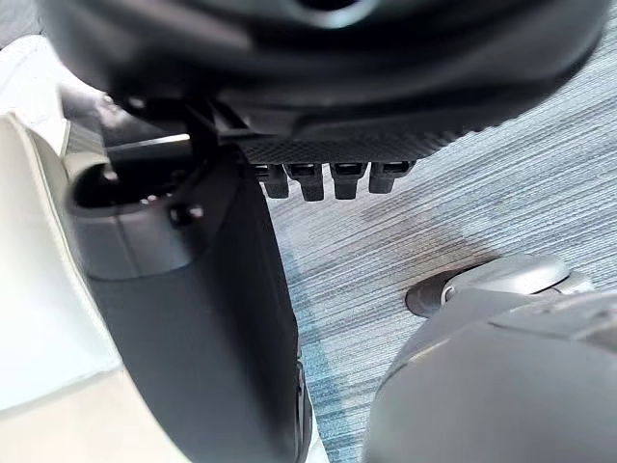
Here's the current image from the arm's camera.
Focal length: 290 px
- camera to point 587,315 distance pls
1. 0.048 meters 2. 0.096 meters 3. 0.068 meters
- 3.
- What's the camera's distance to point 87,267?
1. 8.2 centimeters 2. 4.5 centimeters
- 2.
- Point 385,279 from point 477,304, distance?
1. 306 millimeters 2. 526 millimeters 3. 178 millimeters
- 2.
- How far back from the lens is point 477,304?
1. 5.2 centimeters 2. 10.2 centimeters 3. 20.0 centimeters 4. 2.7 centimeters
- 2.
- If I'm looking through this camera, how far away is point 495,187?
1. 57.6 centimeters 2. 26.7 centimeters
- 1.
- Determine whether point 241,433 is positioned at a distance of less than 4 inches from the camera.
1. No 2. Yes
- 2.
